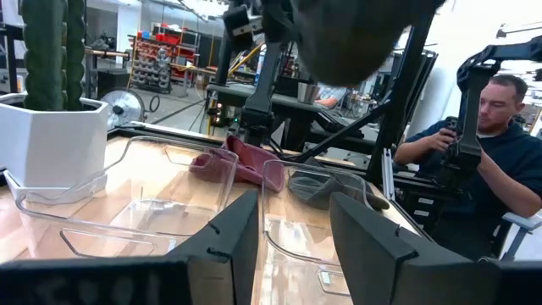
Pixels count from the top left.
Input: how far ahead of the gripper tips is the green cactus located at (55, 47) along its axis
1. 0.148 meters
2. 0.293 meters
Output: 2. 0.293 meters
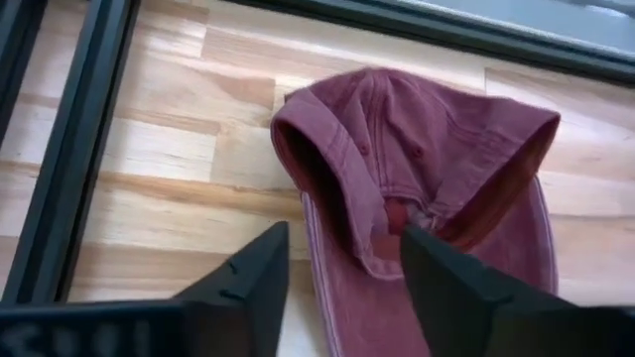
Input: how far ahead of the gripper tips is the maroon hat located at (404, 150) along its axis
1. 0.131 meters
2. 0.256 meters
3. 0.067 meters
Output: 1. 0.131 meters
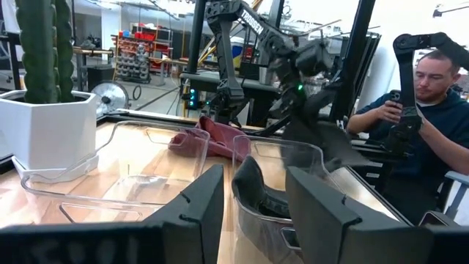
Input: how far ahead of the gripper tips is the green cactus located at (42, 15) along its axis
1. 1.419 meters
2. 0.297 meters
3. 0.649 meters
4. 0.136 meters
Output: 2. 0.297 meters
